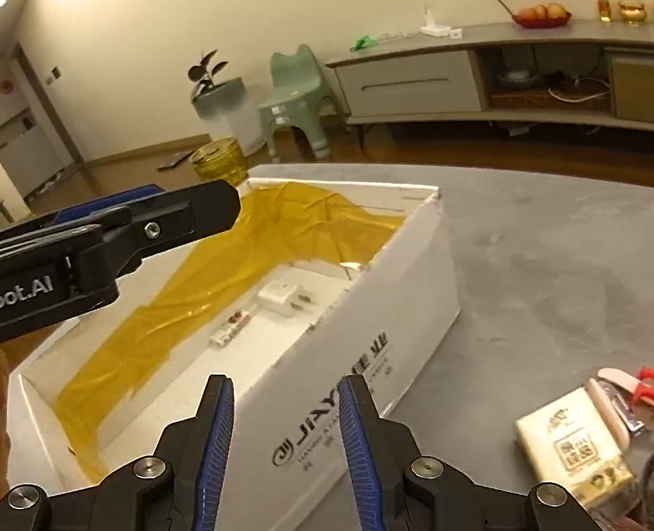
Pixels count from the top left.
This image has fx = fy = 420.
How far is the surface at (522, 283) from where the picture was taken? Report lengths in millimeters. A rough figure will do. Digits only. 356
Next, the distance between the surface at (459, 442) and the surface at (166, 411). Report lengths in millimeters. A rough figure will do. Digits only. 270
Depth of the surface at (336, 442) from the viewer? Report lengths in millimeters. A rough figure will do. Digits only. 250
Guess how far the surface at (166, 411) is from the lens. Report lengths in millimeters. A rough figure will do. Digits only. 372
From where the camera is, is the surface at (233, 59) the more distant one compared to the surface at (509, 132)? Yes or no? Yes
